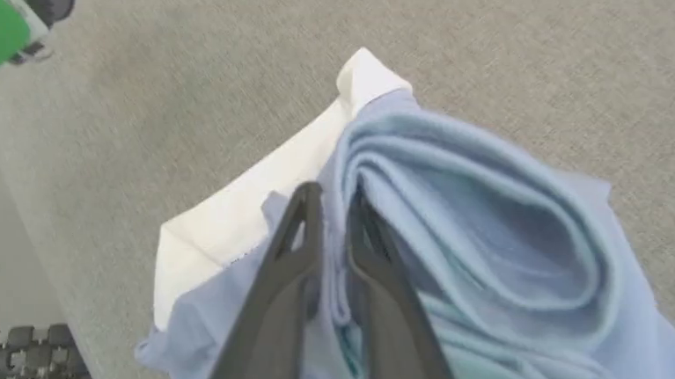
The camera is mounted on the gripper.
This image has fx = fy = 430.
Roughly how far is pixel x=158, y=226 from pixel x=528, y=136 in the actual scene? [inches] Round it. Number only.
8
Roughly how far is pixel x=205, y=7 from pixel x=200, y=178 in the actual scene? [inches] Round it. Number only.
5
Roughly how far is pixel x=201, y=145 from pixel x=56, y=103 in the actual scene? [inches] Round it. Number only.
5
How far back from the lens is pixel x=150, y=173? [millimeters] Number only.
252
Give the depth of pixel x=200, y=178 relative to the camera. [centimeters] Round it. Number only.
24
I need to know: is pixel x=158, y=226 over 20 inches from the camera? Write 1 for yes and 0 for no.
0
